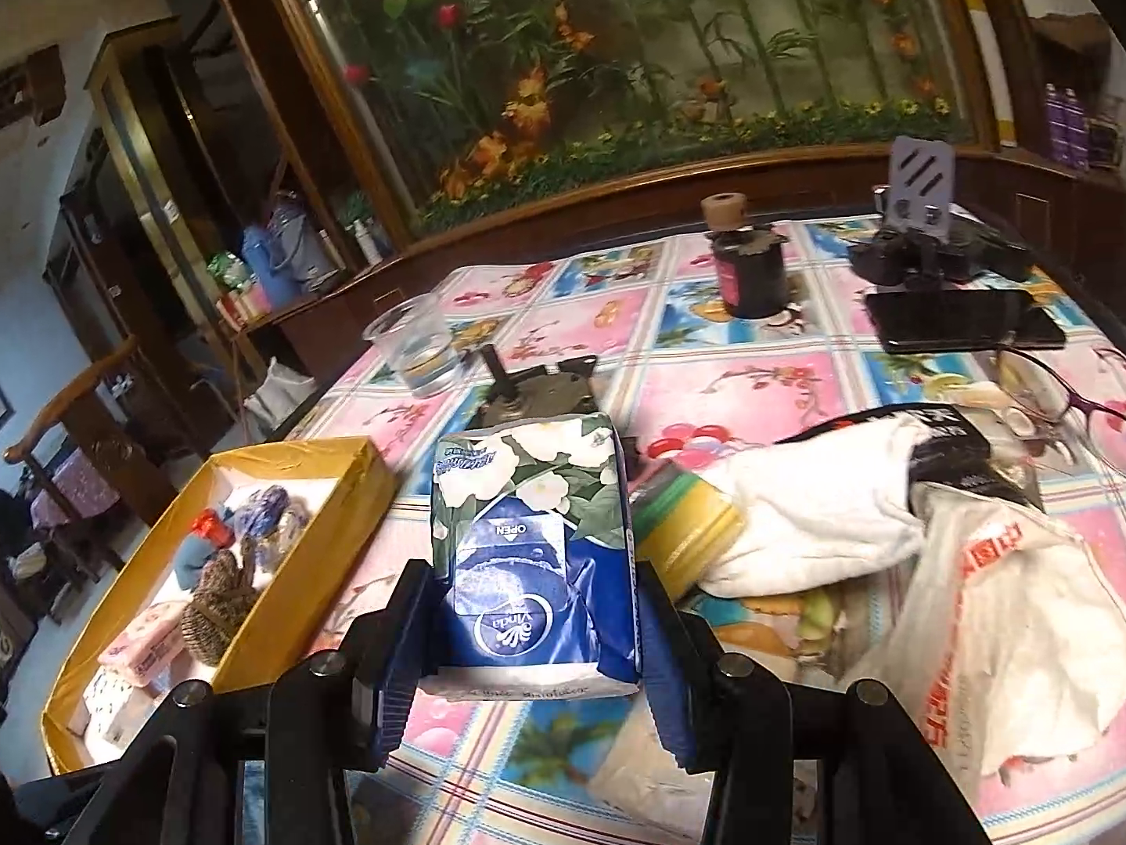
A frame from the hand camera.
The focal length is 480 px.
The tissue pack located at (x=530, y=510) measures 4.9 centimetres across.
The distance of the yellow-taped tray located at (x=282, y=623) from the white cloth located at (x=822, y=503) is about 25.7 centimetres.
